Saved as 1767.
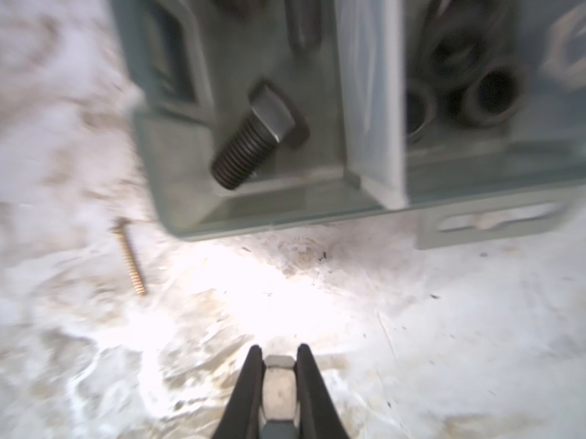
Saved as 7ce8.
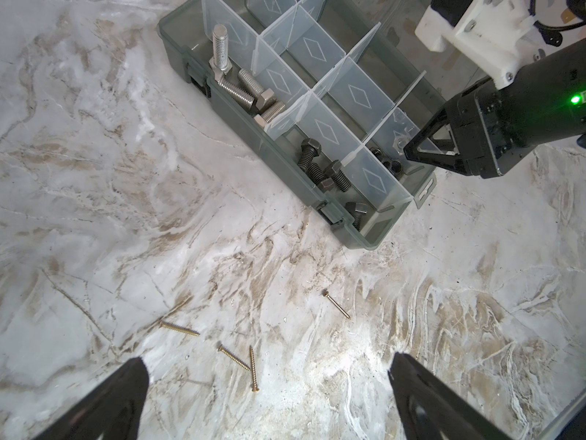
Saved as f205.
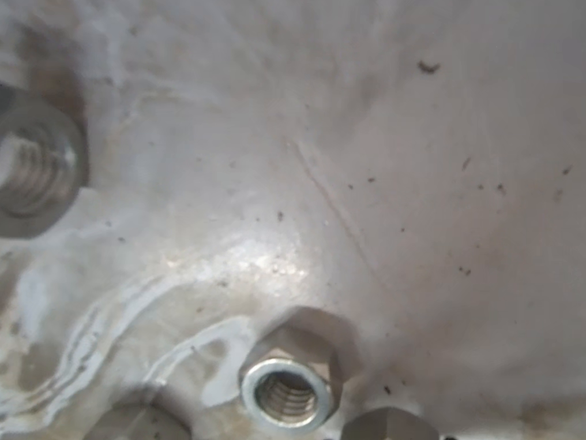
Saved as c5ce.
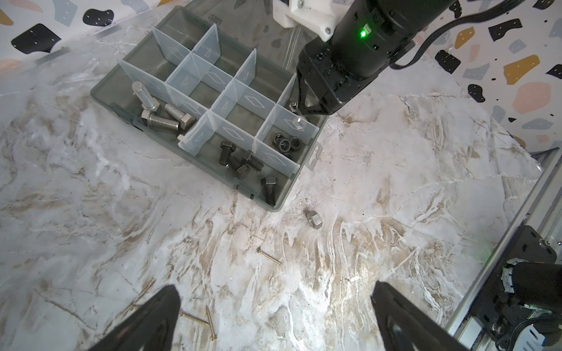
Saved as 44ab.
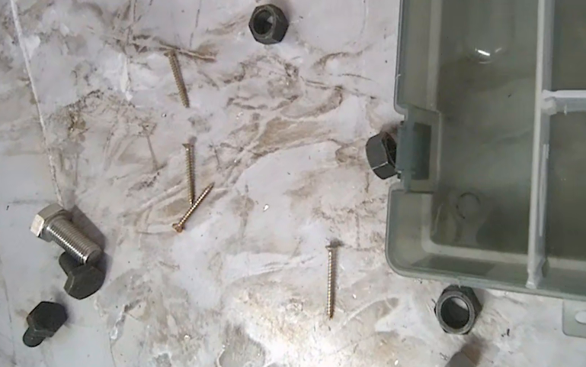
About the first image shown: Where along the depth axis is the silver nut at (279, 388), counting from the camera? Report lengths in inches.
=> 2.9 in
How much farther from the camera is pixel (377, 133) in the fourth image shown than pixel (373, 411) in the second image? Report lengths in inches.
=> 4.0 in
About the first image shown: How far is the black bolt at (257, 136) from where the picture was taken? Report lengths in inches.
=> 3.5 in
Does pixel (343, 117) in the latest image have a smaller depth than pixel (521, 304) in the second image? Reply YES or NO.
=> YES
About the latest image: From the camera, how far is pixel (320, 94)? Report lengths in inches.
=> 12.2 in
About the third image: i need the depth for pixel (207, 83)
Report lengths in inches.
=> 3.2 in
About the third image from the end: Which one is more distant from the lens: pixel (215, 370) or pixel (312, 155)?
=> Pixel (215, 370)
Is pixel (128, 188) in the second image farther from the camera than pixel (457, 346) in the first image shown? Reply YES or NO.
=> YES
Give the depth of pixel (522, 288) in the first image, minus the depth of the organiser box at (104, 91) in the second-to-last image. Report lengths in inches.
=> -5.8 in
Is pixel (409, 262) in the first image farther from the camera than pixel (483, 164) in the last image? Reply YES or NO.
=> NO
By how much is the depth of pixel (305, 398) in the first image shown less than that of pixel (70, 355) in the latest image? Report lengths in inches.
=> 13.9 in
